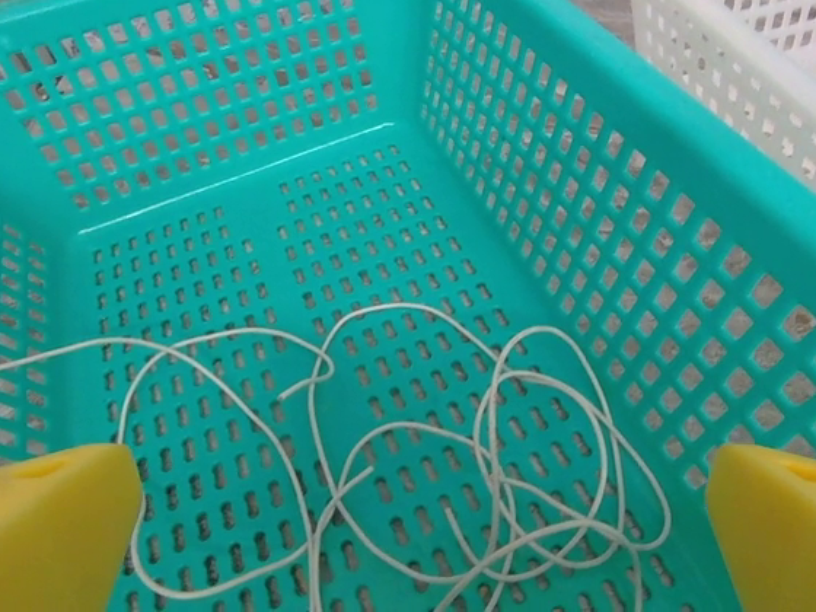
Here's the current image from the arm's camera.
- distance, fingertips to the teal basket at pixel (522, 131) (centimeters): 17
